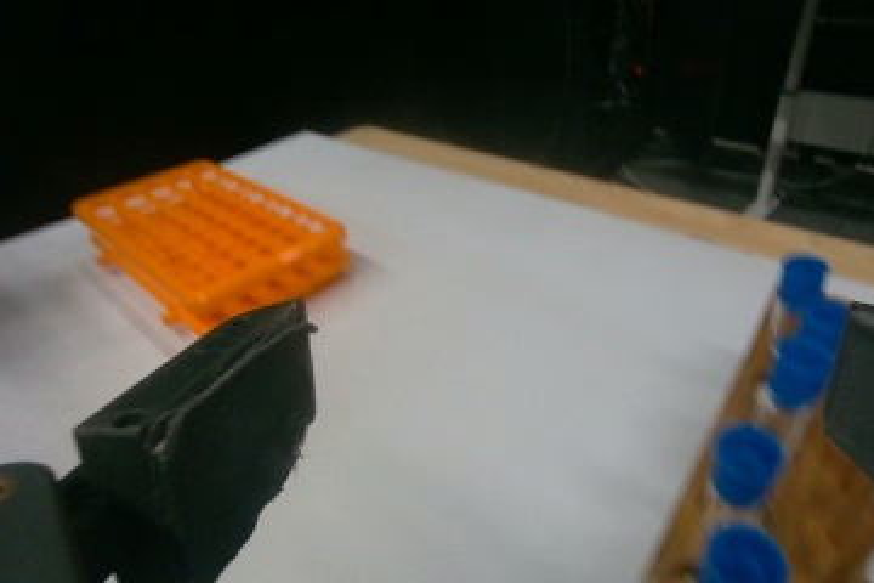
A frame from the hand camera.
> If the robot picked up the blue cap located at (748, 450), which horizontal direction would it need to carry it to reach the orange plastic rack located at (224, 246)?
left
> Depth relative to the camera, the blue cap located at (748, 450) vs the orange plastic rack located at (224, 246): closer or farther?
closer
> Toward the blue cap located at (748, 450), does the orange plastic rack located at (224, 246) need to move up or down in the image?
down
